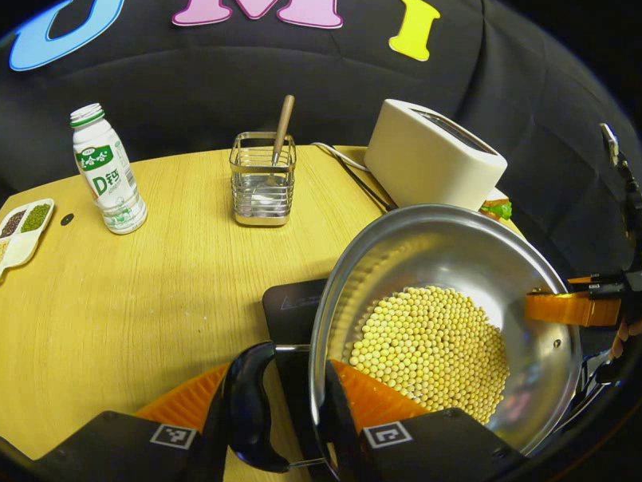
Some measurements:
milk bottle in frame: Yes
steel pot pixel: [444, 246]
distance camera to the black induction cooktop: 19 centimeters
